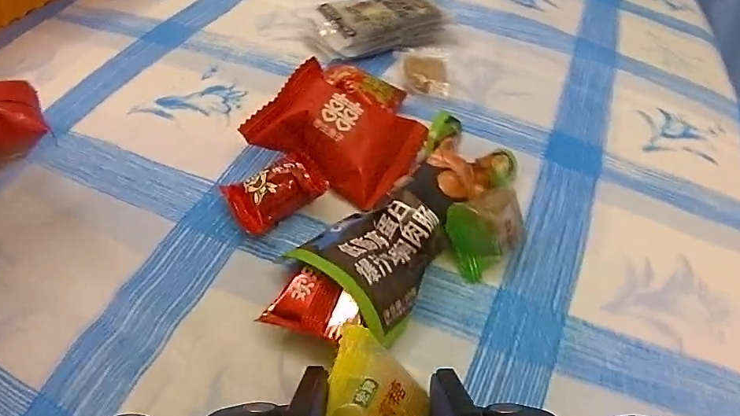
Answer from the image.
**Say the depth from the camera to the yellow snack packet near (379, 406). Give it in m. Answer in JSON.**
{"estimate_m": 0.149}

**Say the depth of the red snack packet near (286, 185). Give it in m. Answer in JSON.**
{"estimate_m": 0.220}

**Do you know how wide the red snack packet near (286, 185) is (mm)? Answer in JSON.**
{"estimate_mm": 20}

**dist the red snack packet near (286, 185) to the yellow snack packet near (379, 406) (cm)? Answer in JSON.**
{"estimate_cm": 10.1}

